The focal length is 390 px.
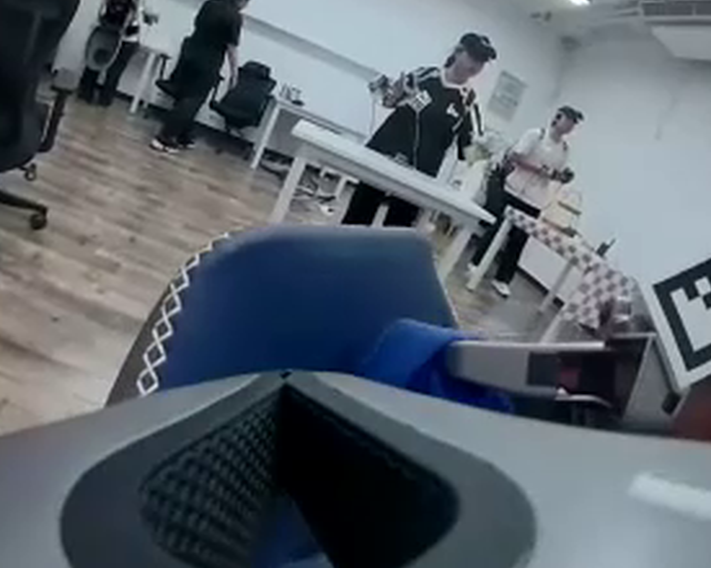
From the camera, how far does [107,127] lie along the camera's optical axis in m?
2.561

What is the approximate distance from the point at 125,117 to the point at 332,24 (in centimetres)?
248.3

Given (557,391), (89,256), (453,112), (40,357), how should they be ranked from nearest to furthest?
(557,391) → (40,357) → (89,256) → (453,112)

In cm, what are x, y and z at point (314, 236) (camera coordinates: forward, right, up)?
(22.2, -2.3, 2.7)

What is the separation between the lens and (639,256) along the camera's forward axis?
11.272 ft

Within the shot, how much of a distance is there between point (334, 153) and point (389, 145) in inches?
26.62

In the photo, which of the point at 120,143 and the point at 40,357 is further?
the point at 120,143

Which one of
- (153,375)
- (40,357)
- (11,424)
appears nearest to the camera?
(153,375)

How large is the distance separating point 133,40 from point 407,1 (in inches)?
120.53

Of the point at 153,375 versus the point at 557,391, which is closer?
the point at 153,375

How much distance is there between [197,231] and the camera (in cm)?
195.6

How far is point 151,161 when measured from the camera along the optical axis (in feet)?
8.069

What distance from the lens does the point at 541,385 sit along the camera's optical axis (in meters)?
0.239

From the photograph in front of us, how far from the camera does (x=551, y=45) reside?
171.27 inches

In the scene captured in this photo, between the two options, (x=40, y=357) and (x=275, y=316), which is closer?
(x=275, y=316)

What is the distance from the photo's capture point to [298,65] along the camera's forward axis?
391.2cm

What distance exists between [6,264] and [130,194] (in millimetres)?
992

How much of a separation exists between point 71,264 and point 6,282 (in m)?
0.267

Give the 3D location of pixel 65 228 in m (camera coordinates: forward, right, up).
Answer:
(1.356, -1.204, 0.181)

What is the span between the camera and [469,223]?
5.380ft

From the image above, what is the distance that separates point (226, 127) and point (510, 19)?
12.405 feet

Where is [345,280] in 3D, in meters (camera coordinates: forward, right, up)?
(0.251, -0.006, 0.002)

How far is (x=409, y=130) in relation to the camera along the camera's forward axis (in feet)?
6.398
